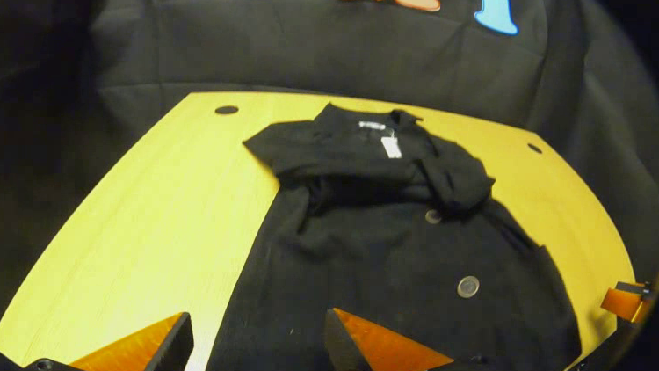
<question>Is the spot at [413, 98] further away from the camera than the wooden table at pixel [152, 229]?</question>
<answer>yes</answer>
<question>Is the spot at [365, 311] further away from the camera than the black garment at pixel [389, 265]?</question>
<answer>no</answer>
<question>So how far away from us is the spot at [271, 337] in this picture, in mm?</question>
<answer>It's roughly 174 millimeters from the lens.</answer>
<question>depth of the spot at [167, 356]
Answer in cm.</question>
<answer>The spot at [167, 356] sits about 7.9 centimeters away.</answer>
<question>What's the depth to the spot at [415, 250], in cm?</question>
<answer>Maybe 26.0 centimeters.</answer>
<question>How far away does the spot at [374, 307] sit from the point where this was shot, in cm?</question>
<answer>That's 20.6 centimeters.</answer>
